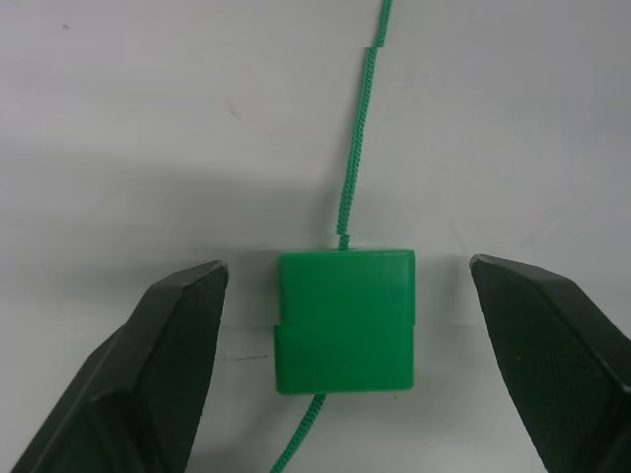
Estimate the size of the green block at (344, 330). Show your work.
Real span ≈ 3.3 cm
Opposite edges: (343, 251), (346, 392)
Span in pixels = √((346 − 343)² + (392 − 251)²) = 141 px
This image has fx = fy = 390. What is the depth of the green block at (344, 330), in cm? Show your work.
Distance from the camera = focal length × real span ÷ span in pixels = 390 × 3.3 ÷ 141 = 9.1 cm
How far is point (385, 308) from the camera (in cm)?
9.0
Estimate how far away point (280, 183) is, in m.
0.117
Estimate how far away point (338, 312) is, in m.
0.089
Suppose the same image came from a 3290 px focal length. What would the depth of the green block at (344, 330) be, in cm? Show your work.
Distance from the camera = focal length × real span ÷ span in pixels = 3290 × 3.3 ÷ 141 = 77.0 cm
